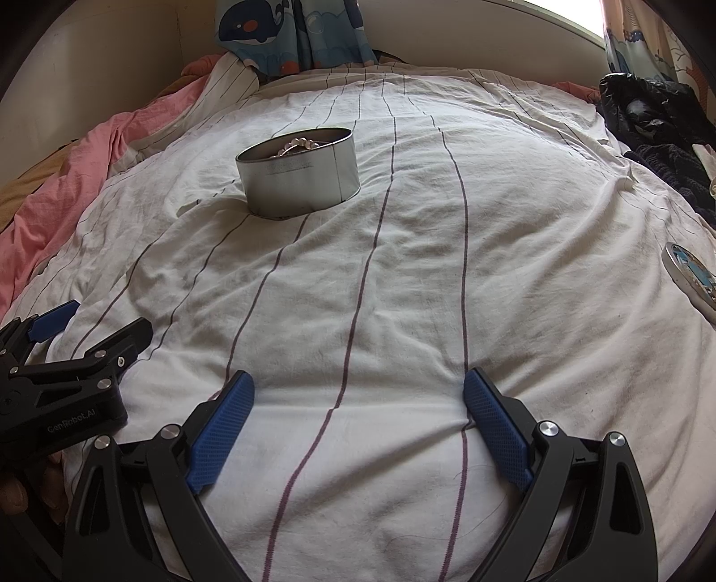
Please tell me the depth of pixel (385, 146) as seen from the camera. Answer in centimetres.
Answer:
Roughly 25.5 cm
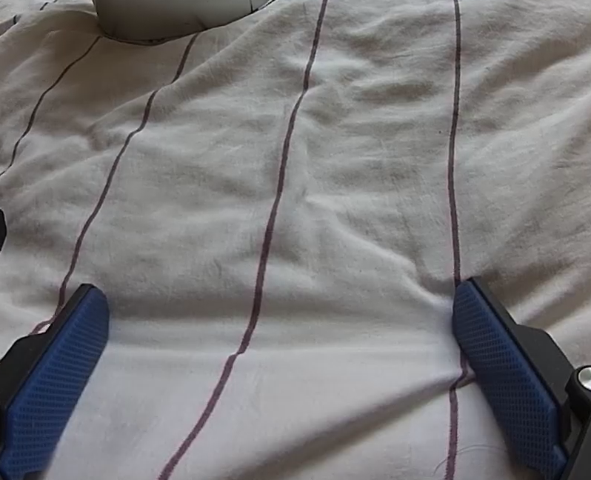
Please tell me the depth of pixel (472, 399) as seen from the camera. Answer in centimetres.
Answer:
Roughly 9.0 cm
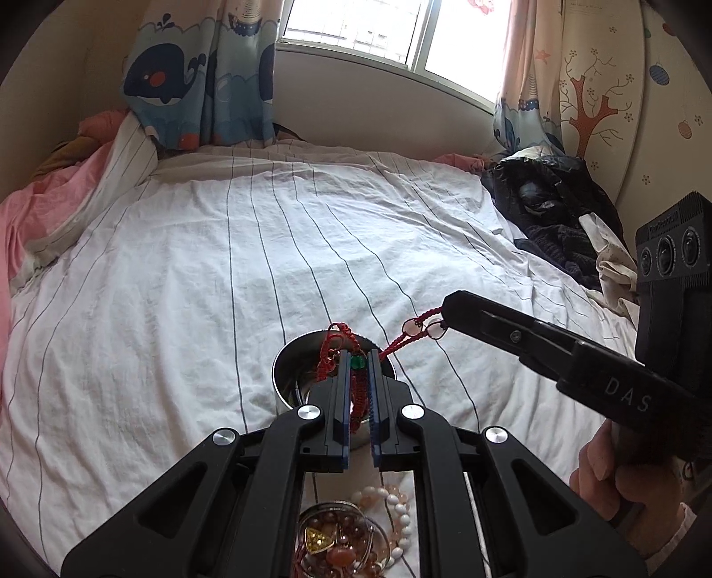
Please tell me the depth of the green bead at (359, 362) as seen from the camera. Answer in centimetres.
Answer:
Roughly 12.6 cm
